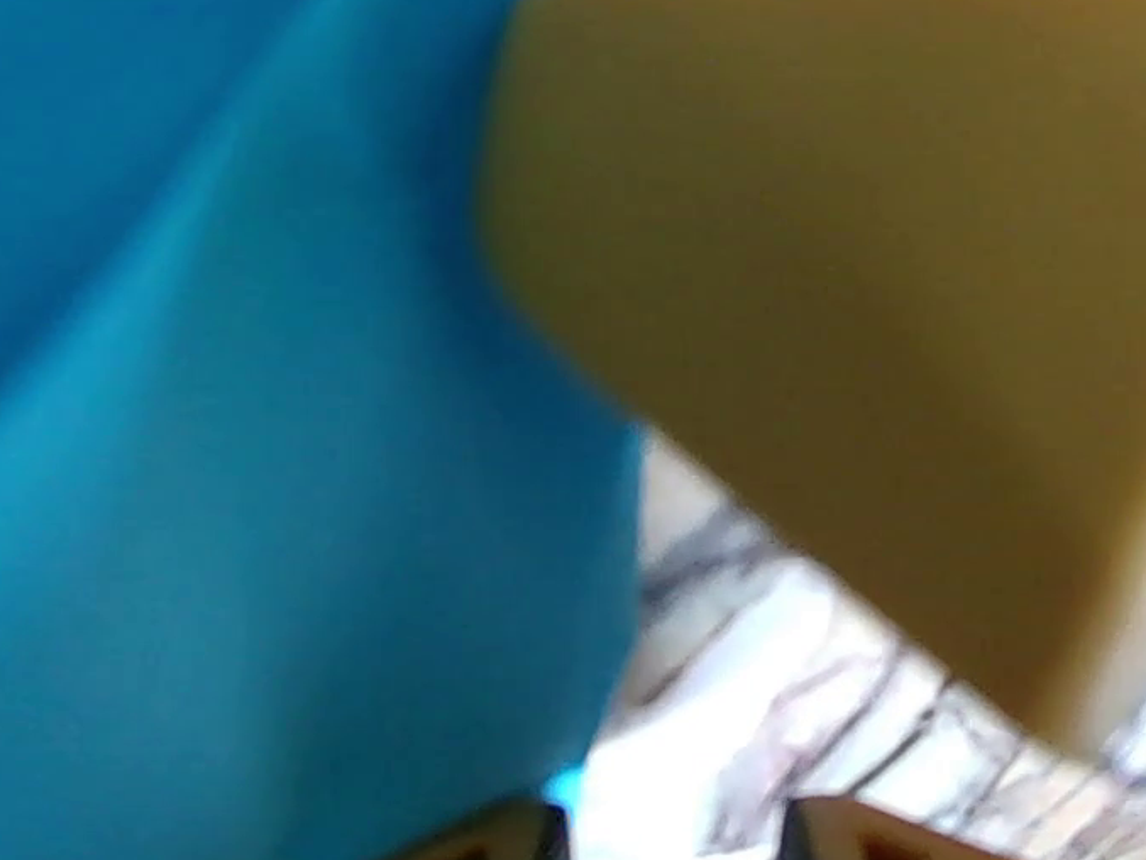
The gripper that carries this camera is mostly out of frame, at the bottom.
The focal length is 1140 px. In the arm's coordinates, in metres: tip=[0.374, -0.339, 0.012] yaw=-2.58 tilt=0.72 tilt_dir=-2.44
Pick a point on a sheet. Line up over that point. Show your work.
Sheet: pixel (112, 209)
Spot straight below the gripper: (588, 781)
Gap right in the picture ≈ -0.031 m
Gap up in the picture ≈ 0.061 m
Picture right, in the arm's axes = (cos(yaw), sin(yaw)) = (cos(-2.58), sin(-2.58)) = (-0.846, -0.533)
Picture up, in the arm's axes = (-sin(yaw), cos(yaw)) = (0.533, -0.846)
Move = gap right × picture right + gap up × picture up = -0.031 × (-0.846, -0.533) + 0.061 × (0.533, -0.846) = (0.059, -0.035) m
Goal = tip + move = (0.374, -0.339) + (0.059, -0.035) = (0.433, -0.374) m
Distance to move = √(0.059² + (-0.035)²) = 0.069 m
Lined up to begin with (within 0.02 m)? 0.069 ≥ 0.02, so no
